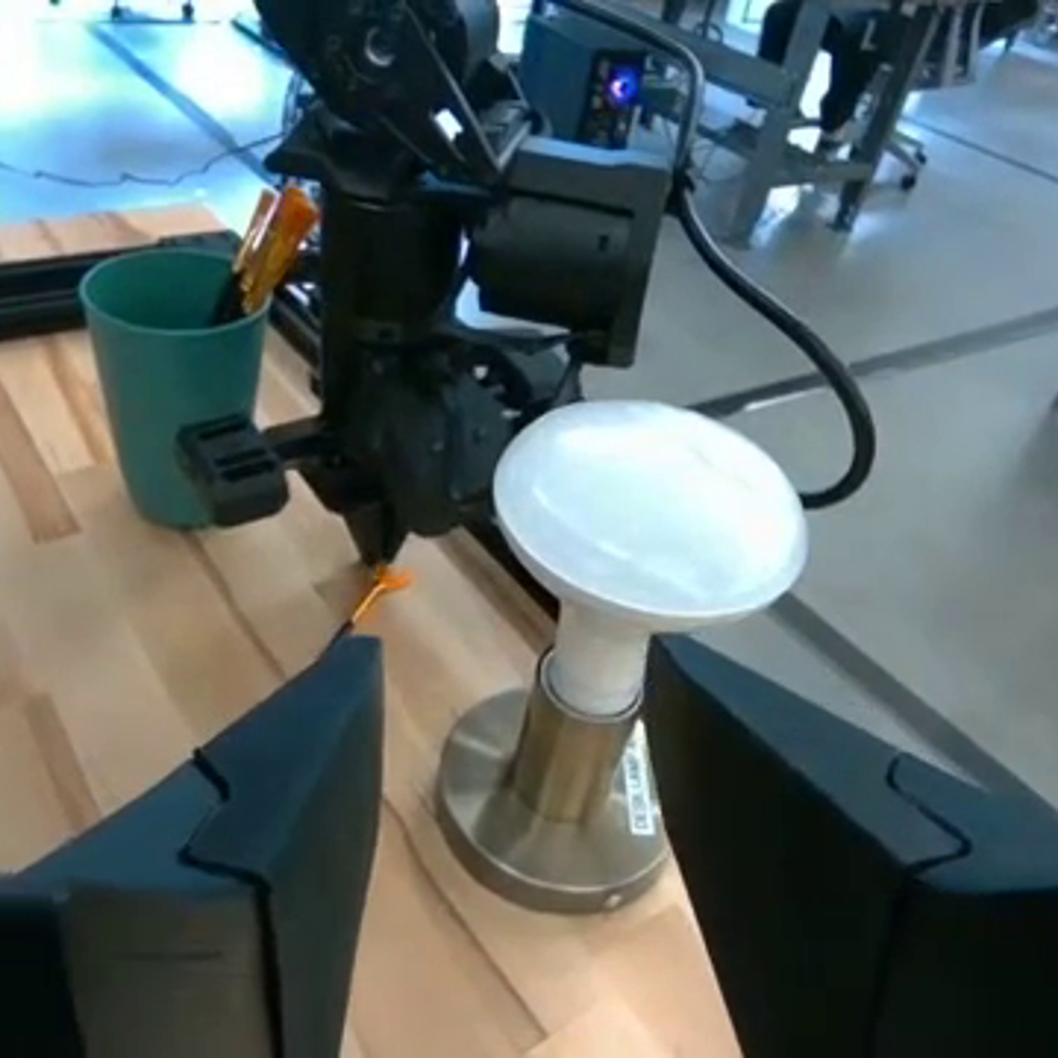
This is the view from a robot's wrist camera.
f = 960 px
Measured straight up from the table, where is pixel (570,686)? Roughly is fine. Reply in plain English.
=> Measured up from the table, pixel (570,686) is at 3 in.
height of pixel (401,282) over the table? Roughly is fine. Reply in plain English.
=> Pixel (401,282) is 7 in above the table.
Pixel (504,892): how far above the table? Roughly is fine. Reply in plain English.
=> Relative to the table, the height of pixel (504,892) is 0 in.
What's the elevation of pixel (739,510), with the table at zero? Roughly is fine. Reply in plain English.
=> Measured up from the table, pixel (739,510) is at 7 in.
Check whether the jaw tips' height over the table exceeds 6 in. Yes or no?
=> yes
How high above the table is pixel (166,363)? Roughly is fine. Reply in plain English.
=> Pixel (166,363) is 4 in above the table.
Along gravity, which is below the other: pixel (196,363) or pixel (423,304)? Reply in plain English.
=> Of pixel (196,363) and pixel (423,304), pixel (196,363) is lower.
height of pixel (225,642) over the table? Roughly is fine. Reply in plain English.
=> Measured up from the table, pixel (225,642) is at 0 in.
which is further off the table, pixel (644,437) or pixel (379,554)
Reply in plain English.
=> Of pixel (644,437) and pixel (379,554), pixel (644,437) is higher.
